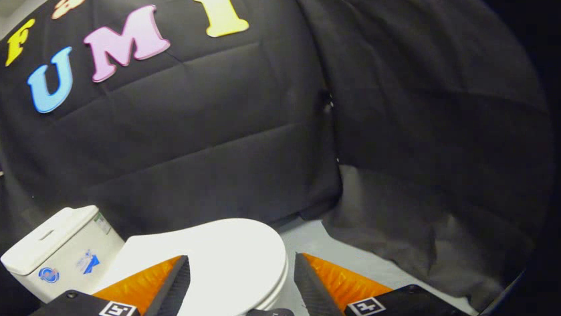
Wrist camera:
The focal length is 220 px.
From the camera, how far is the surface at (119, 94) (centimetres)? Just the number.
66.2

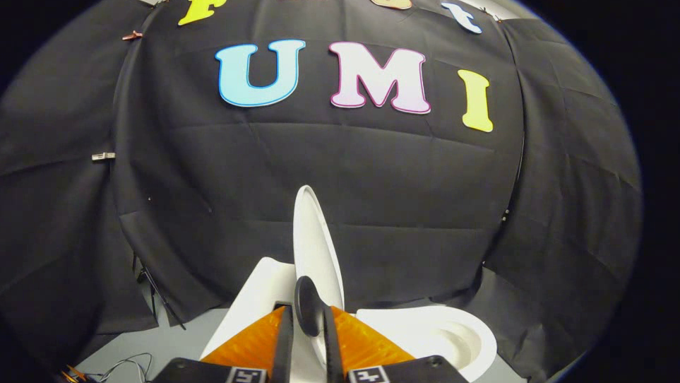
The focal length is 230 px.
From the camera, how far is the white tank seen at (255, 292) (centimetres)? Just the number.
40.6

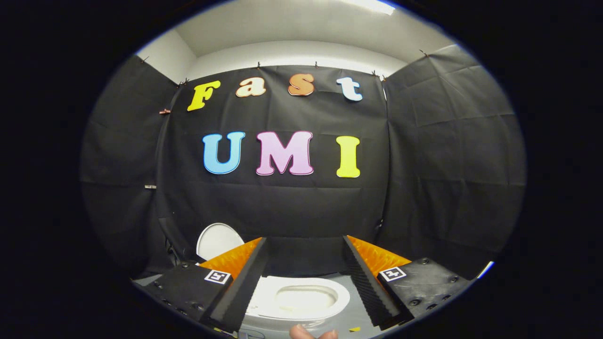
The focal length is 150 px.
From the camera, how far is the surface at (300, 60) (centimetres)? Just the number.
102.0

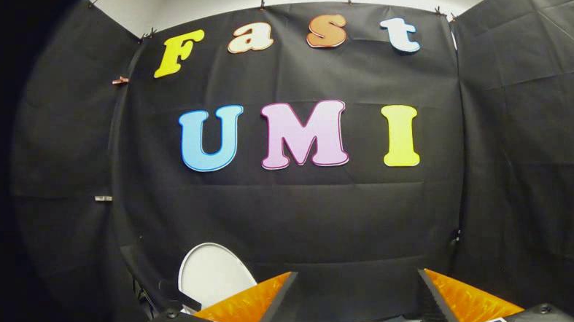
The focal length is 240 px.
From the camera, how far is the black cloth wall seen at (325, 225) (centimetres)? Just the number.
96.0

